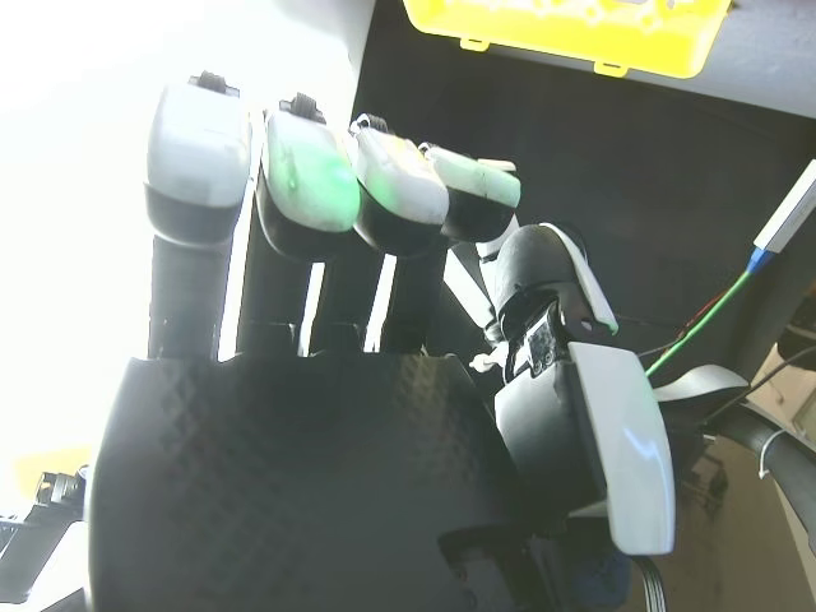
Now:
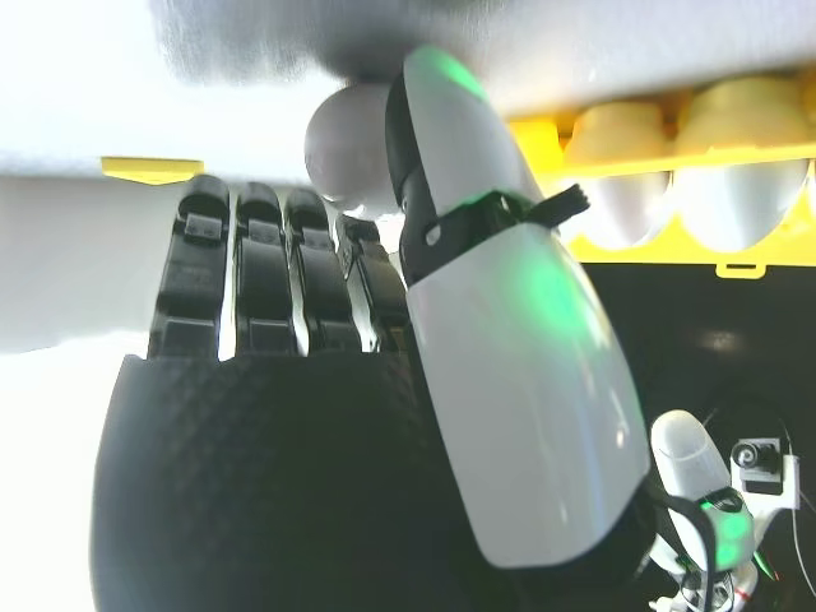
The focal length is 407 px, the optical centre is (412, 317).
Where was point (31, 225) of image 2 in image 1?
out of view
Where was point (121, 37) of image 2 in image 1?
out of view
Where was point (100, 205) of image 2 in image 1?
out of view
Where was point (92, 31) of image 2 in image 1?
out of view
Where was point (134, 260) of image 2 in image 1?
out of view
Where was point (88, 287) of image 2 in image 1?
out of view
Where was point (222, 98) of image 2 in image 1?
out of view
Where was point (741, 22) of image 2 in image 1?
out of view
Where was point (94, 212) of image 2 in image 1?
out of view
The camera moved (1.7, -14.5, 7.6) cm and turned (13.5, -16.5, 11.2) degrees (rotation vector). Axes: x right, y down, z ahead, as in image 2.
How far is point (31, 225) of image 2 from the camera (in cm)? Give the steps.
In image 1: out of view, so can't triangulate
Depth by eye ~ 28.0 cm
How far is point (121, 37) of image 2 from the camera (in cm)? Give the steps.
In image 1: out of view, so can't triangulate
Depth by eye ~ 10.2 cm
